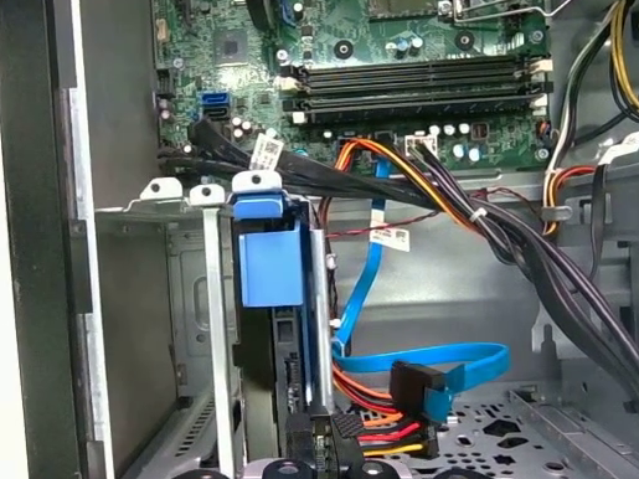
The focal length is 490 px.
The depth of the drive cage @ 195,318 is 0.327 meters.
The depth of the motherboard @ 392,42 is 0.312 meters.
The depth of the point at 323,103 is 0.304 meters.
The depth of the point at 474,410 is 0.312 meters.
The depth of the point at 365,55 is 0.312 meters.
The depth of the point at 458,178 is 0.317 meters.
From the viewpoint of this photo, the point at 496,212 is 0.261 meters away.
